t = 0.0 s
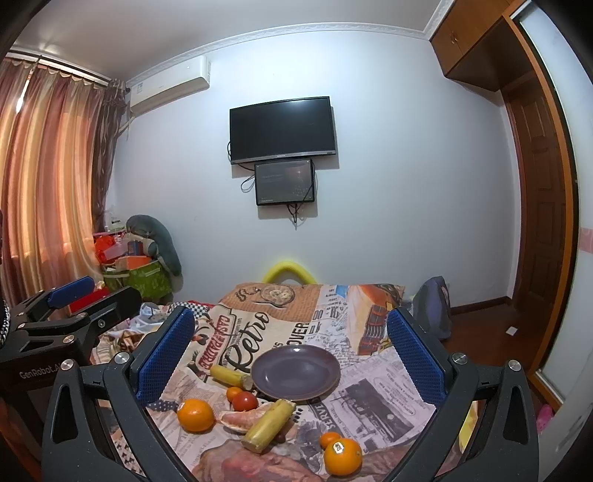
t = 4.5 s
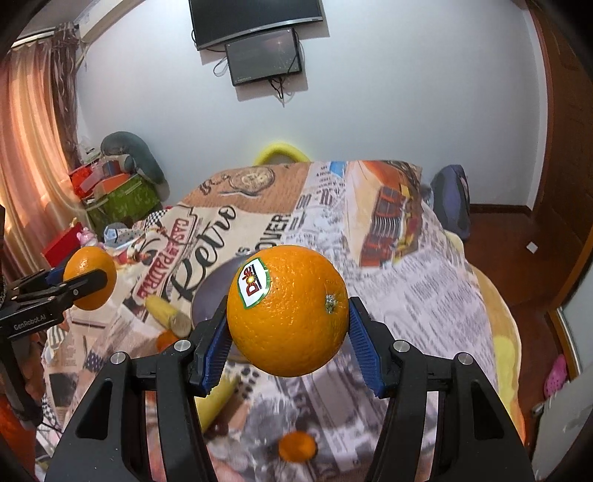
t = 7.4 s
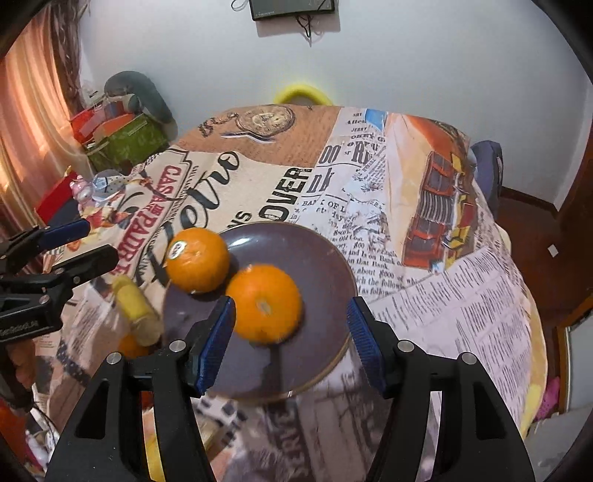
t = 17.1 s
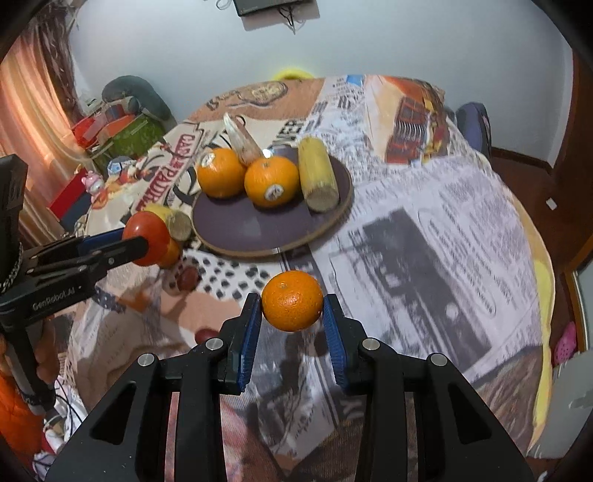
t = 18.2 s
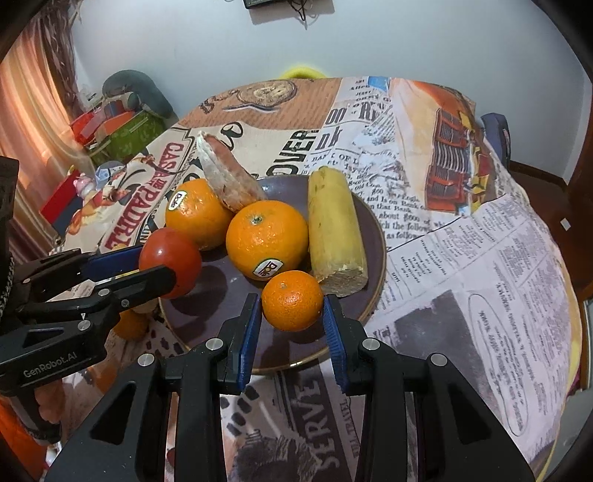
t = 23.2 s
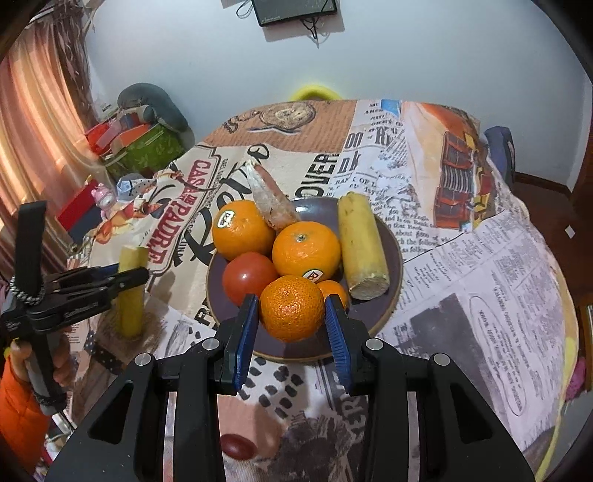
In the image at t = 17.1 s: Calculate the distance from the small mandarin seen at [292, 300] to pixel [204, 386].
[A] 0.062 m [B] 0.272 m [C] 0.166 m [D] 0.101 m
[A]
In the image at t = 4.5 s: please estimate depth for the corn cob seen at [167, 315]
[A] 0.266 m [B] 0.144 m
[A]
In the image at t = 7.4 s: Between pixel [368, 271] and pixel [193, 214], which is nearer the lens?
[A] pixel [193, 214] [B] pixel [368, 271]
[B]
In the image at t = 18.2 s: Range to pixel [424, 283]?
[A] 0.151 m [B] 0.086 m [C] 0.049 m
[A]
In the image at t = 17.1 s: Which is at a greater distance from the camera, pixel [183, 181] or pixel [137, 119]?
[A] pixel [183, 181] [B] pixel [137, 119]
[B]
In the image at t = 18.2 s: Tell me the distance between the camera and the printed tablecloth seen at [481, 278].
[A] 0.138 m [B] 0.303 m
[A]
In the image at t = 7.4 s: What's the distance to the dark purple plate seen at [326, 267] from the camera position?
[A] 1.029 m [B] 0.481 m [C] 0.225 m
[C]
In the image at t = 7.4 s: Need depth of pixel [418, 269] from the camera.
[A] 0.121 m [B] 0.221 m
[B]
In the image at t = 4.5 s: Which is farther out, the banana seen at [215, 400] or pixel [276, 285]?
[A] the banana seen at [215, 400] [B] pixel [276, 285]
[A]
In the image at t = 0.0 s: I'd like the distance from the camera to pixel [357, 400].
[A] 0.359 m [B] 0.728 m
[A]
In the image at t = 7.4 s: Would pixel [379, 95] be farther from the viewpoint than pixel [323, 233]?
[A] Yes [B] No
[A]
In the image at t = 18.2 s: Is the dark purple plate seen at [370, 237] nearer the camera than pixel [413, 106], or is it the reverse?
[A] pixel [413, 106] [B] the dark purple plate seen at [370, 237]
[B]
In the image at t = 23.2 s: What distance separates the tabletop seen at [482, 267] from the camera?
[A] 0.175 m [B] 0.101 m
[A]
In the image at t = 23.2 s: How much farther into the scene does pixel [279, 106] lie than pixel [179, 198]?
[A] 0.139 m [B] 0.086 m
[A]
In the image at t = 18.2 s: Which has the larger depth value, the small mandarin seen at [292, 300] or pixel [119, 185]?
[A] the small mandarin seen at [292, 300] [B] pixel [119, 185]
[B]
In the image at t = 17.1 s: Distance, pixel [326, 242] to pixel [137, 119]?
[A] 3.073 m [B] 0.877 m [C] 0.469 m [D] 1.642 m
[D]
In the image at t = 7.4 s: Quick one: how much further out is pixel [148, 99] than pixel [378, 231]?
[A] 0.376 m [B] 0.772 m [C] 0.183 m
[B]
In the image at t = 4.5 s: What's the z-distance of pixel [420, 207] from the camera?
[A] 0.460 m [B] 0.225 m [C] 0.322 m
[A]
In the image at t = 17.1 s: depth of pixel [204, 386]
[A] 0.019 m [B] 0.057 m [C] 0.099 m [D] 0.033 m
[B]
